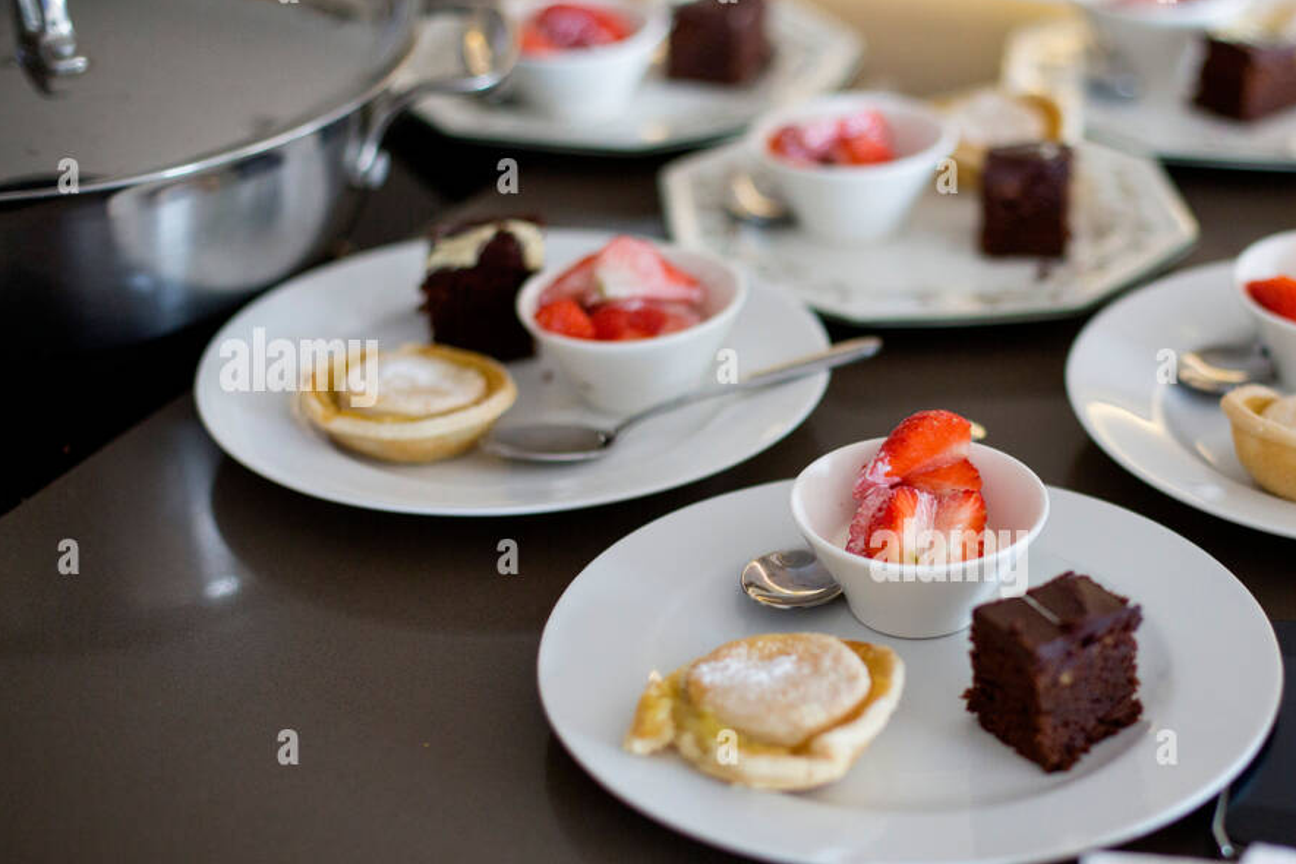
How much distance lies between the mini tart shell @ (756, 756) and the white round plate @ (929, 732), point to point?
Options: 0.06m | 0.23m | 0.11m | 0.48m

0.06m

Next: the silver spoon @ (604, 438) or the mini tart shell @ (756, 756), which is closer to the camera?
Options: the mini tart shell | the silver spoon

the mini tart shell

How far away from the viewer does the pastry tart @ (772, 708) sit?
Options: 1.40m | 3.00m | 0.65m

0.65m

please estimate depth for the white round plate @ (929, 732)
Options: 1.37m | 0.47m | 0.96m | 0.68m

0.68m

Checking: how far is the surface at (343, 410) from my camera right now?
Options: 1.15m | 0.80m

0.80m

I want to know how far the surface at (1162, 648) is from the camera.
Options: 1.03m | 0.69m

0.69m

